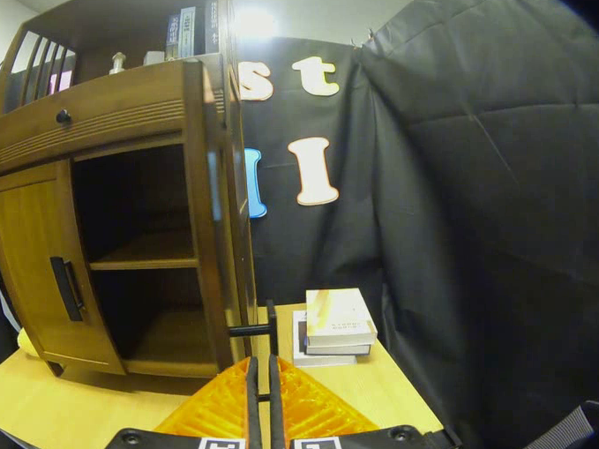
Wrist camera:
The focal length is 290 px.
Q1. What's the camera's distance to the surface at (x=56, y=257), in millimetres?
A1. 344 mm

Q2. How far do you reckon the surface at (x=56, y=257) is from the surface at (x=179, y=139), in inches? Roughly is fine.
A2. 12 in

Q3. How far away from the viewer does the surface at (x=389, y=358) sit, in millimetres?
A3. 632 mm

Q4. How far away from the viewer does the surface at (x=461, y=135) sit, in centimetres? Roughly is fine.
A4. 72 cm

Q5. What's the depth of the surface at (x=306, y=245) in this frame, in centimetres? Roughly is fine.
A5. 114 cm

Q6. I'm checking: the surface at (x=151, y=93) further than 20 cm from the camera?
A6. yes

